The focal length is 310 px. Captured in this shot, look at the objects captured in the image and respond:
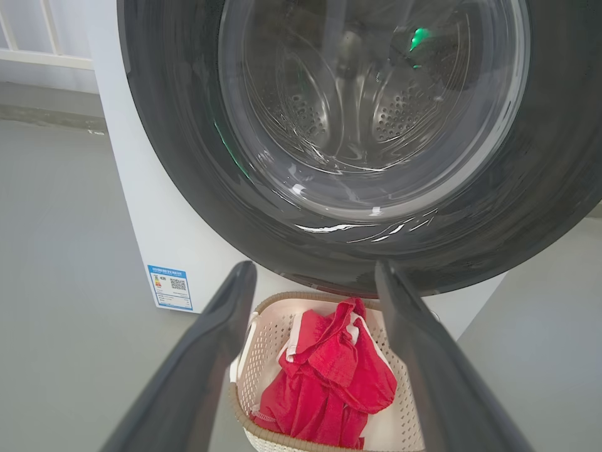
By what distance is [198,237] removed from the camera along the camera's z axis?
47.8 cm

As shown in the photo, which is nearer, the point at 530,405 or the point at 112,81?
the point at 112,81

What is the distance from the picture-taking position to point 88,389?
467mm

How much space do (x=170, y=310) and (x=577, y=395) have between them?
864mm

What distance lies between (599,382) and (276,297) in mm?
765

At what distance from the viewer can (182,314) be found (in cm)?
59.4

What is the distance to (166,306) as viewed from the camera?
580 millimetres

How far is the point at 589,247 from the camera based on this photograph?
3.552 ft

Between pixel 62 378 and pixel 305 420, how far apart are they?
386mm

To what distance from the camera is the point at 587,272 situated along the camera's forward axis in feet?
3.113

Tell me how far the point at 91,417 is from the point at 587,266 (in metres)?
1.420

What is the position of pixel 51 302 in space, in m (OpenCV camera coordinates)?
(-0.462, 0.142, 0.564)

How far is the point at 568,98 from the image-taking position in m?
0.300

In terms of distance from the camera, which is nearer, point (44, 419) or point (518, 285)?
point (44, 419)

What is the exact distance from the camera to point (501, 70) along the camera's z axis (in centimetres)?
32.9

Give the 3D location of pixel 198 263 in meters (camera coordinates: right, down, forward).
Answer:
(-0.169, 0.062, 0.509)

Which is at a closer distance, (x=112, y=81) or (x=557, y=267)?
(x=112, y=81)
